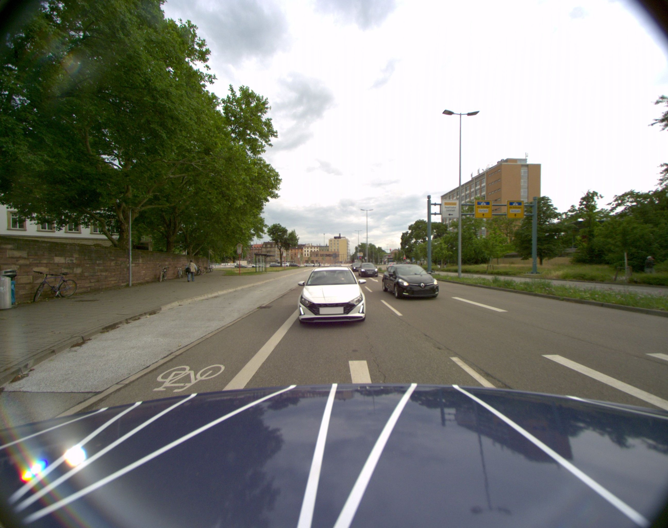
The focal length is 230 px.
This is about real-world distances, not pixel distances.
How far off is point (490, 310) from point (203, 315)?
9597 millimetres

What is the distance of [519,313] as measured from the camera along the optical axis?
23.3ft

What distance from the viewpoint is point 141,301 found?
942 centimetres

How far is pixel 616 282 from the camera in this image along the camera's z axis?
15811mm

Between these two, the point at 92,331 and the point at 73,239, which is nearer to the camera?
the point at 92,331

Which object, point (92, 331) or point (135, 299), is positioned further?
point (135, 299)

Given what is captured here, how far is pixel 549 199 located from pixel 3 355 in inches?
1993

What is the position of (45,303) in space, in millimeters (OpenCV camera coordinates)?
(-10594, 1362, 8575)

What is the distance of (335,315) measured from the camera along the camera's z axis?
5405 millimetres

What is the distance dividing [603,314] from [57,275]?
62.3ft

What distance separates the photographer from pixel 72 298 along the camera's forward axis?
31.9ft

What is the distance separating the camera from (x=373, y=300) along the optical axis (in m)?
10.5

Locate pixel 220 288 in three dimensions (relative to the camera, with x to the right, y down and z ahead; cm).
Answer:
(-707, 133, 1441)

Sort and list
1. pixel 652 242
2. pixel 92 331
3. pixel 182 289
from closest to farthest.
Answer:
pixel 92 331 → pixel 182 289 → pixel 652 242

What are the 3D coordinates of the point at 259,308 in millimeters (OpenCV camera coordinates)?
(-3071, 1672, 9458)

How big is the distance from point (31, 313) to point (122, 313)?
8.55ft

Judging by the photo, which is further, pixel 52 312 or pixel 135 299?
pixel 135 299

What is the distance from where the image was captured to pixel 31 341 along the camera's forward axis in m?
4.84

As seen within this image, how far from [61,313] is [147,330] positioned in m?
3.66

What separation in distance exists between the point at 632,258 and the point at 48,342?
3814 cm

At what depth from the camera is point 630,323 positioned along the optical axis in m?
5.76

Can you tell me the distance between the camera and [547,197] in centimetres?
3516

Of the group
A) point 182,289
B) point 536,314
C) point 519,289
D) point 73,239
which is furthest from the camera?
point 73,239
